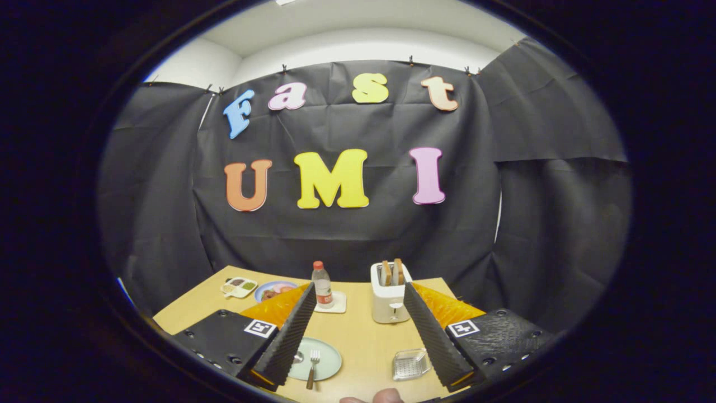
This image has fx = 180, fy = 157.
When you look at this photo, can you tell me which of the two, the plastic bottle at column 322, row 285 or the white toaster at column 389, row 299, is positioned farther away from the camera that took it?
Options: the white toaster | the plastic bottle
the plastic bottle
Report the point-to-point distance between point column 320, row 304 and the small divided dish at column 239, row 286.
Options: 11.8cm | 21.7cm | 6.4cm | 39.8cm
39.8cm
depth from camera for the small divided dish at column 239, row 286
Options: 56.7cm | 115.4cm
56.7cm
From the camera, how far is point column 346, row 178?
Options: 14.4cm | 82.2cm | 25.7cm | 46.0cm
82.2cm
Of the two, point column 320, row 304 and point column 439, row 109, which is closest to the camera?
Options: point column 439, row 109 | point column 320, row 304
point column 320, row 304
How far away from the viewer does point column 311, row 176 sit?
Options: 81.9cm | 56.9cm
81.9cm
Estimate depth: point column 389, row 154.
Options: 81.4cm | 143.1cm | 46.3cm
81.4cm
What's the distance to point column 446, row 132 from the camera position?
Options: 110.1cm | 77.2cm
77.2cm
